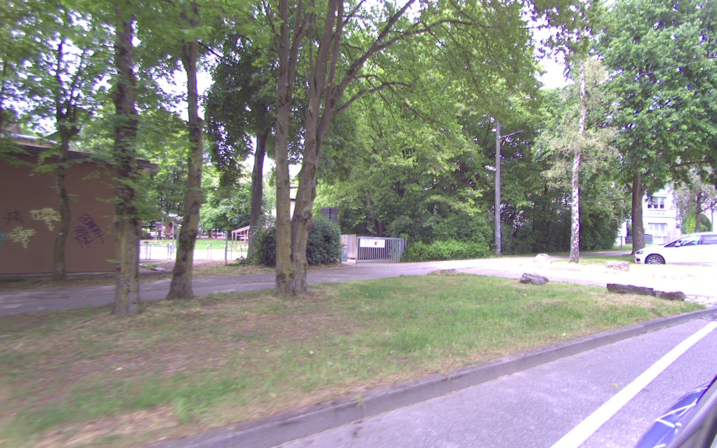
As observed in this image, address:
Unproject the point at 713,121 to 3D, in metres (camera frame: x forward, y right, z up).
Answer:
(17.39, 15.30, 4.26)

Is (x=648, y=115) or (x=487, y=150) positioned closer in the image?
(x=648, y=115)

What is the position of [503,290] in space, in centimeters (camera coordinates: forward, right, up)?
(900, 327, -143)

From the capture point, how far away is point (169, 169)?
193 ft

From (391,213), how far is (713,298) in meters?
18.0

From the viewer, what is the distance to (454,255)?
20686mm

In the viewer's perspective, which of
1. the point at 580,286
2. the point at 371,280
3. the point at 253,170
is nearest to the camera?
the point at 580,286

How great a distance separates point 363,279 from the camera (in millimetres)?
11653

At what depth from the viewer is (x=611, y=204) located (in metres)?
30.6

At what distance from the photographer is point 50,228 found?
40.0 feet

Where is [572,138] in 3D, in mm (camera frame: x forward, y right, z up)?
(16988, 9062, 3464)

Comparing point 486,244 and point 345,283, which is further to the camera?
point 486,244

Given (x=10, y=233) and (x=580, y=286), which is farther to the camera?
(x=10, y=233)

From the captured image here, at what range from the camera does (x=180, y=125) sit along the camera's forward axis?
774 cm

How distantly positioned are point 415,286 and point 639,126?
14341 millimetres

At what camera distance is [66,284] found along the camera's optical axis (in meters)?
10.2

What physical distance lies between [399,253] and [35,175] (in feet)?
52.9

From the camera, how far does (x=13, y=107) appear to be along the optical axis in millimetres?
11155

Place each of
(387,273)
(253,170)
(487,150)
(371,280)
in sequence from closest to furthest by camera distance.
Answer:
(371,280) < (387,273) < (487,150) < (253,170)

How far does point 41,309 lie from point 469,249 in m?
18.4

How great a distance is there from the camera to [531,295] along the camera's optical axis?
8412mm

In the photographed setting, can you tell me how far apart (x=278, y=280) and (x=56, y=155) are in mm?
8141

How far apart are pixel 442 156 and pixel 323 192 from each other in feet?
28.9
